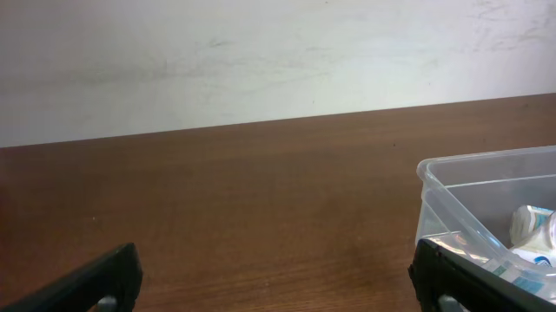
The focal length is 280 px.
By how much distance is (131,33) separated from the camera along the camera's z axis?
51.5 centimetres

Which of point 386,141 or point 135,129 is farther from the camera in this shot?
point 135,129

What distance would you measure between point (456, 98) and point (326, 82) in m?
0.32

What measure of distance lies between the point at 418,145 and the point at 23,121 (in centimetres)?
77.1

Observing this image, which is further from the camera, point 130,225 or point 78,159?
point 78,159

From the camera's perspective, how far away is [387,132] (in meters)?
0.55

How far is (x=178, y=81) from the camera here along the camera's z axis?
566 mm

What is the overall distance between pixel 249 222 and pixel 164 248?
10.3cm

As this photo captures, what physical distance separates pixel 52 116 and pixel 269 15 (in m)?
0.48

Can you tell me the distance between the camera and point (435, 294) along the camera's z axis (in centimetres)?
8.2

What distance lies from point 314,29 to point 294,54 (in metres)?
0.06

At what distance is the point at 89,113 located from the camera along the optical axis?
57.7cm

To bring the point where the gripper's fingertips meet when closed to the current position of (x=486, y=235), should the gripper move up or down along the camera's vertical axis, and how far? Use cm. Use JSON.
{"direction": "down", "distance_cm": 1.9}

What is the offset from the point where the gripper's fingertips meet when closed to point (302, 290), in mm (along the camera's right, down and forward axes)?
(24, 95, 173)

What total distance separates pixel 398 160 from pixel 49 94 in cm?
66.5

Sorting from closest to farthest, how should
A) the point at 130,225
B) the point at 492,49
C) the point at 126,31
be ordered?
the point at 130,225
the point at 126,31
the point at 492,49

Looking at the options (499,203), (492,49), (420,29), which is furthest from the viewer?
(492,49)

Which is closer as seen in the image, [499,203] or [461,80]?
[499,203]

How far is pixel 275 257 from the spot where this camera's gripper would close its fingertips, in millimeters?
223

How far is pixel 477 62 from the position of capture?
2.019 feet

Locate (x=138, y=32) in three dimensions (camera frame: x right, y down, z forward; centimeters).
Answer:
(-25.9, -22.9, 51.5)

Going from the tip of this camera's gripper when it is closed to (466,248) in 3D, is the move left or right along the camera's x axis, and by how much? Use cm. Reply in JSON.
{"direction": "right", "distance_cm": 14.2}

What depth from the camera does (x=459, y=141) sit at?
0.50 metres

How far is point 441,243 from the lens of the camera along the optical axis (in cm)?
25.3

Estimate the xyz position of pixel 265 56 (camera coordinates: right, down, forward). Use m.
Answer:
(-0.027, -0.199, 0.561)

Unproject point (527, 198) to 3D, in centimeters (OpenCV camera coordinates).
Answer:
(26.1, 4.5, 29.3)

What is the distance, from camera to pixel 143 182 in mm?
448
